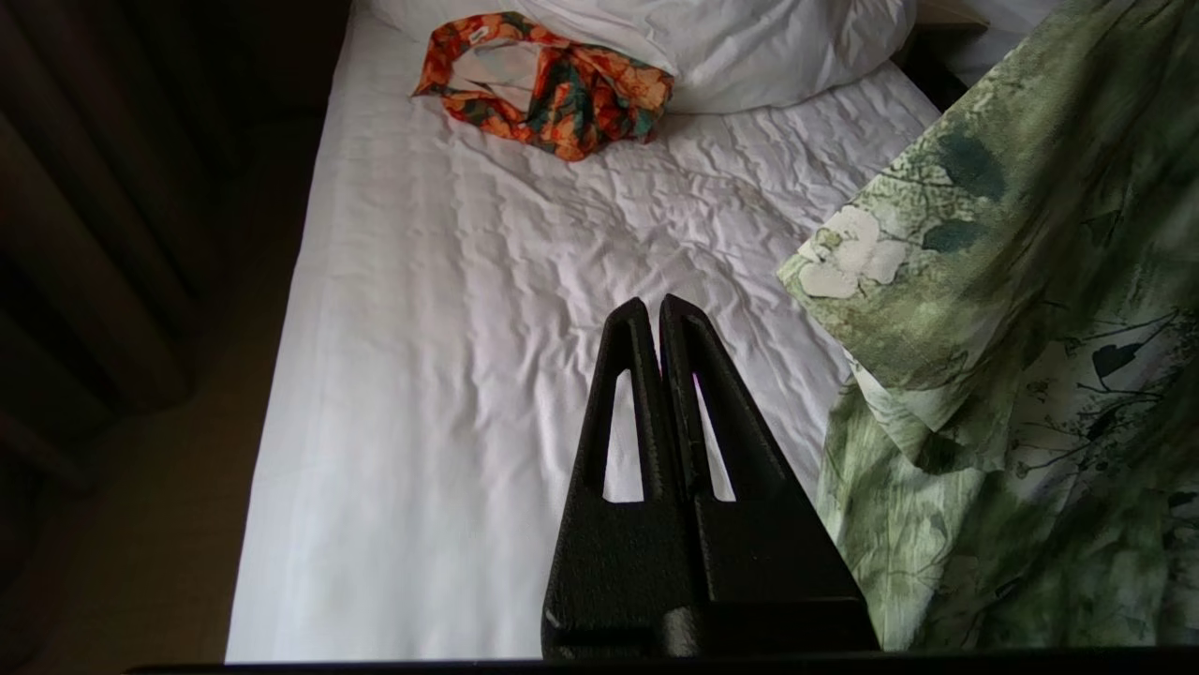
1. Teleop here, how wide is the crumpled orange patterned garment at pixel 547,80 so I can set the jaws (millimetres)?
189 millimetres
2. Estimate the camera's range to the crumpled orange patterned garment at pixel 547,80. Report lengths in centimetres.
97.9 centimetres
